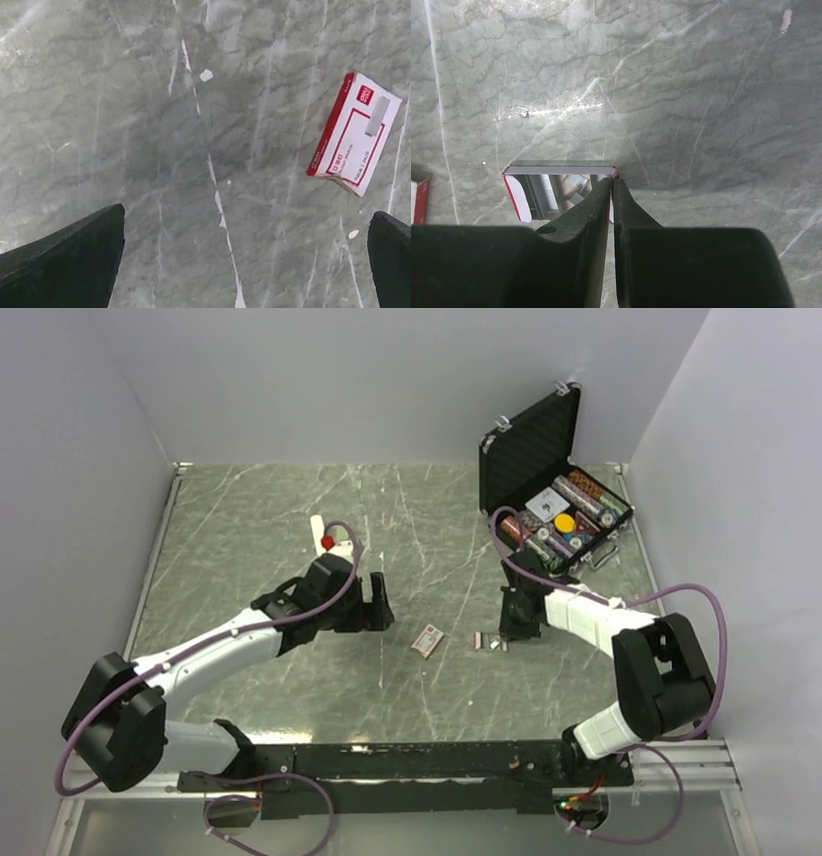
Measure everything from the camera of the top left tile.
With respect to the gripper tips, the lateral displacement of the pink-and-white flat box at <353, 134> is 2.4 inches right.
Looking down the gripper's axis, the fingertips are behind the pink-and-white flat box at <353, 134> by 4.0 inches.
